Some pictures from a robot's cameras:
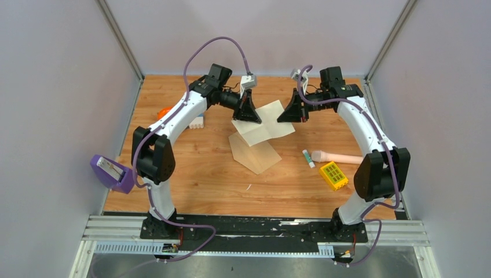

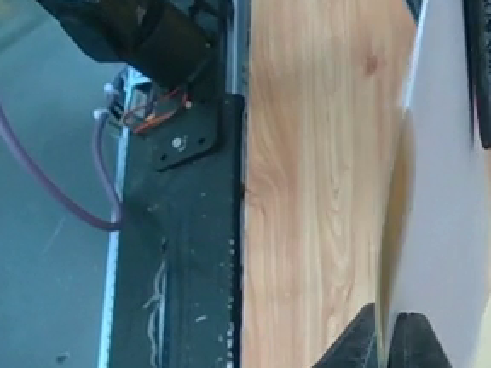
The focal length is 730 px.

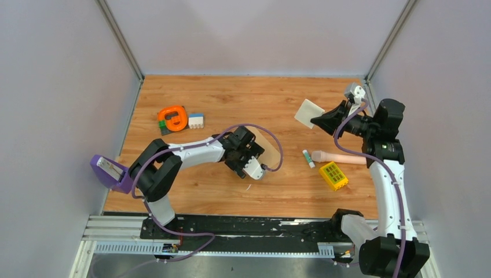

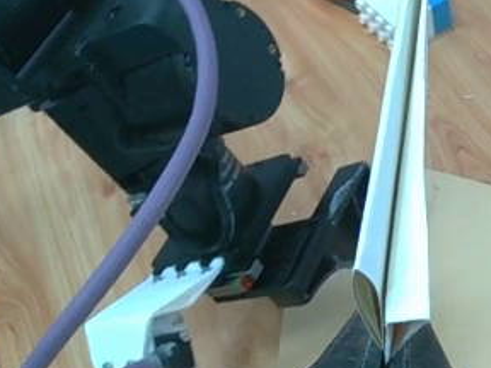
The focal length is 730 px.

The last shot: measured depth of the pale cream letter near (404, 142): 3.8 inches
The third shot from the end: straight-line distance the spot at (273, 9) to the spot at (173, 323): 10.9 inches
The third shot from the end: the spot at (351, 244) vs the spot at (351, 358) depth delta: 14.6 inches
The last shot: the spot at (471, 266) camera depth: 19.3 inches
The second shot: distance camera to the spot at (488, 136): 6.9 inches
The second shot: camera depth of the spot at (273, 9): 25.4 inches
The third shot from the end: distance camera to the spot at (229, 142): 23.8 inches
